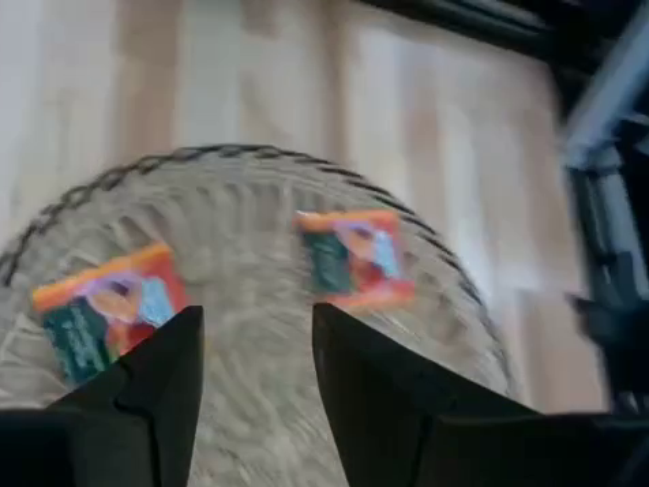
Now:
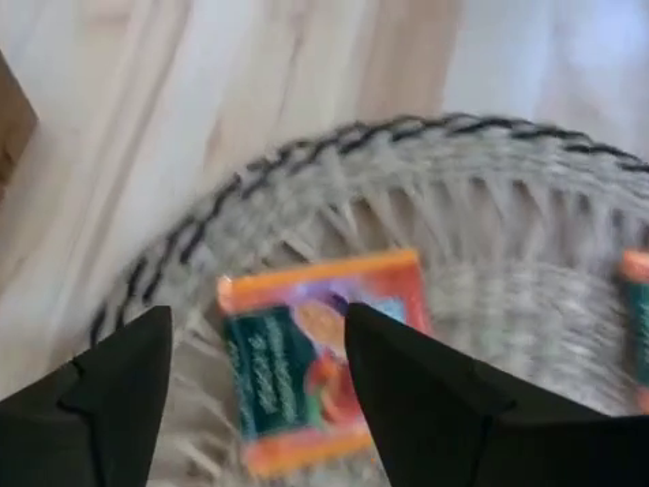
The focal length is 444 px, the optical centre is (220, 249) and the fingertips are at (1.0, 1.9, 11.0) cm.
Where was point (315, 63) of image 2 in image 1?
[80, 132]
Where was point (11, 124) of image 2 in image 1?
out of view
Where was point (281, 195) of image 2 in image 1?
[68, 227]
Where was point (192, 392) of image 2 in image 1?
[28, 368]
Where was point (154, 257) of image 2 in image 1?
out of view
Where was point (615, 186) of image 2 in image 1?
[293, 175]
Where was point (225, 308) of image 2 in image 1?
[41, 309]
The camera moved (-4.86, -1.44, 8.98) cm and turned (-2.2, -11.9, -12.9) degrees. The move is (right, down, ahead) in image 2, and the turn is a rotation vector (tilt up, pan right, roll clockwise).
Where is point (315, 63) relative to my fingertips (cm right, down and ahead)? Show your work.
Same point in image 1: (80, 132)
Lens distortion: small
Corrected for the turn = (80, 132) rotated by (2.2, 11.9, 12.9) degrees = (205, 101)
Disparity in x = 205 - 315 = -110 px
Pixels from centre = 205 - 220 = -15 px
Depth = (focal length * move right - pixels from centre * move ahead) / disparity = (444 * (-4.86) - (-15) * 8.98) / (-110) = (-2157.84 - (-134.7)) / (-110) = -2023.14 / (-110) = 18.4 cm
Right of the camera = (x - centre x) * depth / focal length = (315 - 220) * 18.4 / 444 = 3.9 cm
Down from the camera = (y - centre y) * depth / focal length = (63 - 249) * 18.4 / 444 = -7.7 cm
Offset = (right, down, depth) - fingertips = (3.9, -7.7, 18.4) - (1.0, 1.9, 11.0) = (2.9, -9.6, 7.4) cm
Between the fingers? no
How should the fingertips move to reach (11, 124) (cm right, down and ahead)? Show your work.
Same point in image 1: out of view, so can't triangulate
Depth ≈ 14.4 cm
Right of the camera = (x - centre x) * depth / focal length = (11 - 220) * 14.4 / 444 = -6.8 cm
Down from the camera = (y - centre y) * depth / focal length = (124 - 249) * 14.4 / 444 = -4.1 cm
Offset = (right, down, depth) - fingertips = (-6.8, -4.1, 14.4) - (1.0, 1.9, 11.0) = (-7.8, -6.0, 3.4) cm
Between the fingers? no
